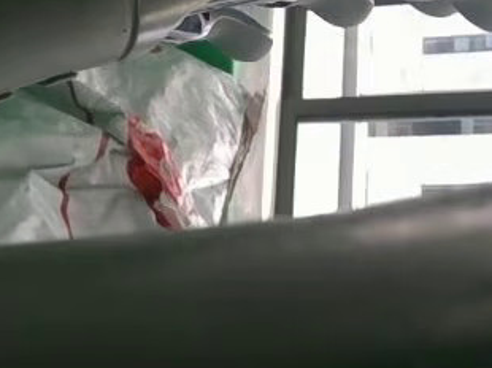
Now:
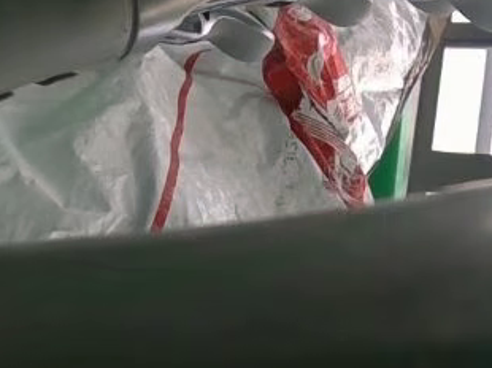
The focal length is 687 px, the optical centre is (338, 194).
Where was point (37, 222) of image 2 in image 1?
out of view
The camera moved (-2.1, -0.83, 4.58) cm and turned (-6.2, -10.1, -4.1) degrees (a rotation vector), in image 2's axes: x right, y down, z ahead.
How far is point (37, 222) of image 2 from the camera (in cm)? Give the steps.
Same point in image 1: out of view, so can't triangulate
Depth ≈ 16.0 cm
